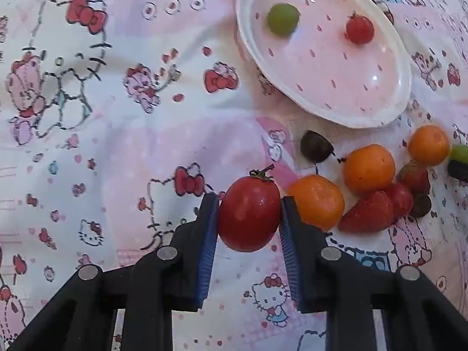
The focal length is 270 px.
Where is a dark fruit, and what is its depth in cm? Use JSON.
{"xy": [316, 148], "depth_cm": 19.8}
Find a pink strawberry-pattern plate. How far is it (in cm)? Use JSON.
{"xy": [347, 84], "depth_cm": 25.0}
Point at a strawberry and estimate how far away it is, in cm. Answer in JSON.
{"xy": [371, 214], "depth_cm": 17.6}
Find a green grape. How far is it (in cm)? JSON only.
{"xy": [283, 17], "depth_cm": 22.7}
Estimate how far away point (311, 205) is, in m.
0.171
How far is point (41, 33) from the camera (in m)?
0.165
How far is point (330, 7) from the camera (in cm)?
27.5
